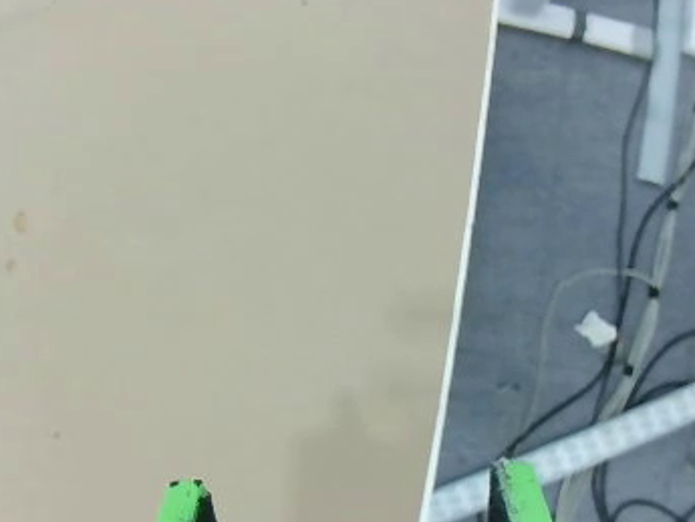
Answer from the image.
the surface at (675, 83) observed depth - 127.8 centimeters
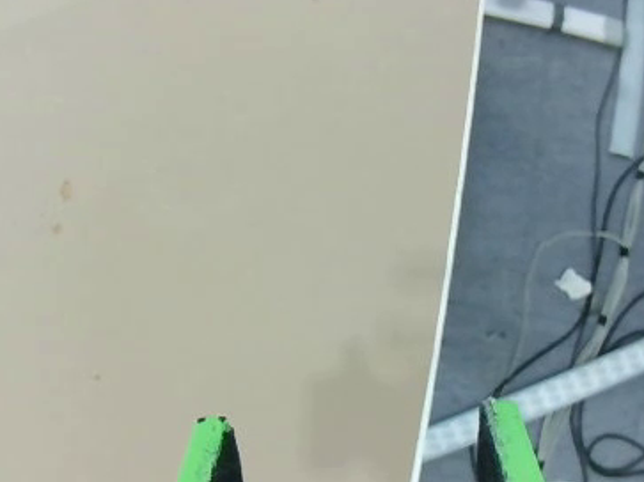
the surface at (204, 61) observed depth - 36.1 centimeters
